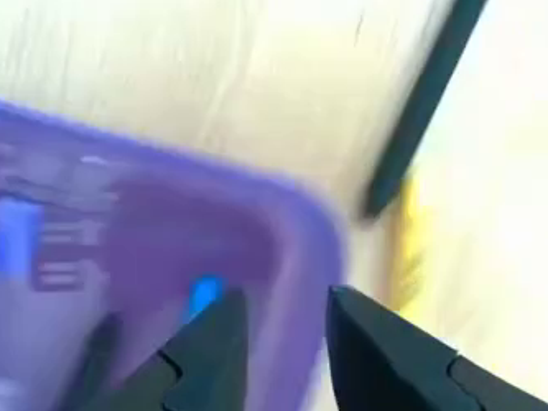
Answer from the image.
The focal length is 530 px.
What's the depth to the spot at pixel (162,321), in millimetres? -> 182 millimetres
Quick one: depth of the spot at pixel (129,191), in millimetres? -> 177 millimetres
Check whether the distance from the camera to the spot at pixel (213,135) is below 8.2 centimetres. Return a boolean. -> false
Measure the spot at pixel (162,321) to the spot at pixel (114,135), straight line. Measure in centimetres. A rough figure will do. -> 7 centimetres
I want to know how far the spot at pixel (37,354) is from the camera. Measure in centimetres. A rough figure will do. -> 17 centimetres
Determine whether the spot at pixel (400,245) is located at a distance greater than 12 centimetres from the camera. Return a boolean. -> true
